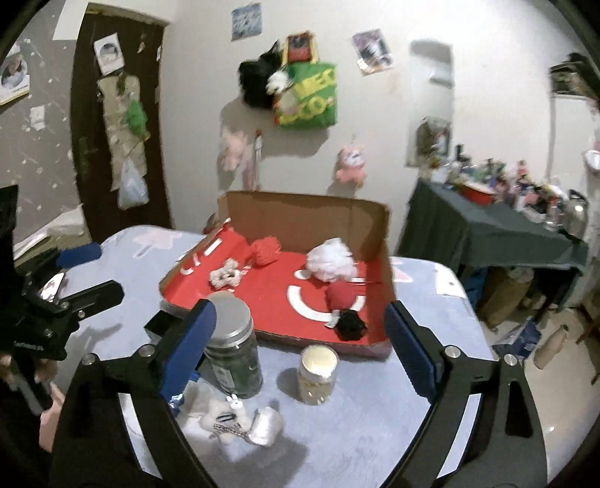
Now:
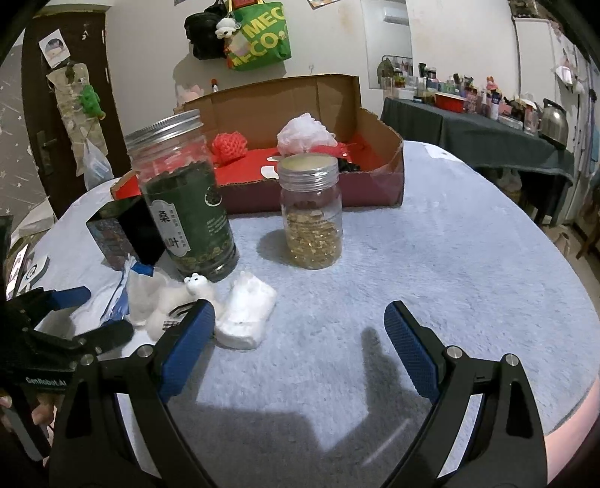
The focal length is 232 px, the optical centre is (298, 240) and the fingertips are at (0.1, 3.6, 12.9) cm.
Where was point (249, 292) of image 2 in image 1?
[269, 421]
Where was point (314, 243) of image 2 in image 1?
[313, 394]
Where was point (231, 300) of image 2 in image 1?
[258, 422]
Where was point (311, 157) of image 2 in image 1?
[323, 354]
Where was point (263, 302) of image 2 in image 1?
[276, 427]
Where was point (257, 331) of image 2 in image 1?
[270, 442]
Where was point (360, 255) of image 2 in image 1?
[343, 402]
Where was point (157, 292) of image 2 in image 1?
[207, 402]
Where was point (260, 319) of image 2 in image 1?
[273, 436]
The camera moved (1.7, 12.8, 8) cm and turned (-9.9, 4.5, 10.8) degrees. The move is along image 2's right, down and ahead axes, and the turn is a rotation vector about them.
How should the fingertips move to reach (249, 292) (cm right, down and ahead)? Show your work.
In image 1: (269, 421)
Lens distortion: too large to triangulate
Depth ≈ 13.9 cm
Right of the camera = (x - centre x) · depth / focal length = (249 - 298) · 13.9 / 232 = -2.9 cm
Down from the camera = (y - centre y) · depth / focal length = (292 - 240) · 13.9 / 232 = 3.1 cm
Offset = (right, down, depth) - fingertips = (-2.9, 3.1, 13.9) - (0.1, 3.6, 12.9) = (-3.0, -0.5, 1.0) cm
Is that point where the fingertips would close? maybe
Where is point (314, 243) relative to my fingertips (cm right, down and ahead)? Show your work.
In image 1: (313, 394)
Lens distortion: too large to triangulate
Depth ≈ 16.4 cm
Right of the camera = (x - centre x) · depth / focal length = (314 - 298) · 16.4 / 232 = 1.1 cm
Down from the camera = (y - centre y) · depth / focal length = (243 - 240) · 16.4 / 232 = 0.2 cm
Offset = (right, down, depth) - fingertips = (1.1, 0.2, 16.4) - (0.1, 3.6, 12.9) = (1.0, -3.4, 3.5) cm
Is that point where the fingertips would close? no
